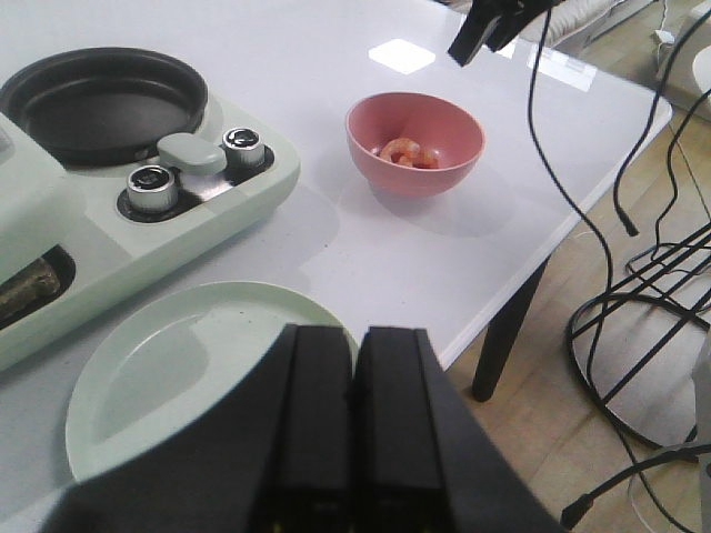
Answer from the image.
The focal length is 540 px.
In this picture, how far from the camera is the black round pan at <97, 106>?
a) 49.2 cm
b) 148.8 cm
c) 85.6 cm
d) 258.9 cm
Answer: a) 49.2 cm
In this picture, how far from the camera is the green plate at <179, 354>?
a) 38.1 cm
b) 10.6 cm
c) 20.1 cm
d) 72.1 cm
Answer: a) 38.1 cm
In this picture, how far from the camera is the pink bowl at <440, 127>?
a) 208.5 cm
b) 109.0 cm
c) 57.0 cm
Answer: c) 57.0 cm
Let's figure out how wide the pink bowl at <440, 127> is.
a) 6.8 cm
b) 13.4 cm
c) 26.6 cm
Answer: b) 13.4 cm
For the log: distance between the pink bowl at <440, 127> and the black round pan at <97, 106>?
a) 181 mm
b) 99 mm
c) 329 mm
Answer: c) 329 mm
